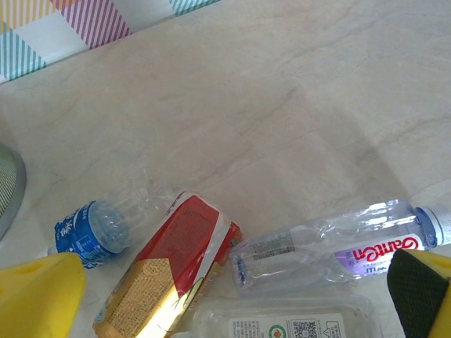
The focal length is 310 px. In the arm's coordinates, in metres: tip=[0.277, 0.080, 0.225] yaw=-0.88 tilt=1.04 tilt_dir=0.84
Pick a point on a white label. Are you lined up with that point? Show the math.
White label: at (327, 325)
Where the gripper would land if it went straight down: (291, 313)
Error right in the picture ≈ 0.024 m
Error up in the picture ≈ -0.008 m
Picture right, in the arm's axes = (cos(yaw), sin(yaw)) = (cos(-0.88), sin(-0.88)) = (0.637, -0.771)
Picture up, in the arm's axes = (-sin(yaw), cos(yaw)) = (0.771, 0.637)
Move = error right × picture right + error up × picture up = 0.024 × (0.637, -0.771) + (-0.008) × (0.771, 0.637) = (0.009, -0.024) m
Target = tip + move = (0.277, 0.080) + (0.009, -0.024) = (0.286, 0.056) m
Length of the move = √(0.009² + (-0.024)²) = 0.026 m
Lined up (within 0.02 m)? 0.026 ≥ 0.02, so no
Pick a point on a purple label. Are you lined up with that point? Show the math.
Purple label: at (371, 259)
Where the gripper would land if it went straight down: (291, 313)
Error right in the picture ≈ 0.063 m
Error up in the picture ≈ 0.034 m
Picture right, in the arm's axes = (cos(yaw), sin(yaw)) = (cos(-0.88), sin(-0.88)) = (0.637, -0.771)
Picture up, in the arm's axes = (-sin(yaw), cos(yaw)) = (0.771, 0.637)
Move = error right × picture right + error up × picture up = 0.063 × (0.637, -0.771) + 0.034 × (0.771, 0.637) = (0.066, -0.027) m
Target = tip + move = (0.277, 0.080) + (0.066, -0.027) = (0.343, 0.053) m
Length of the move = √(0.066² + (-0.027)²) = 0.071 m
Lined up (within 0.02 m)? 0.071 ≥ 0.02, so no
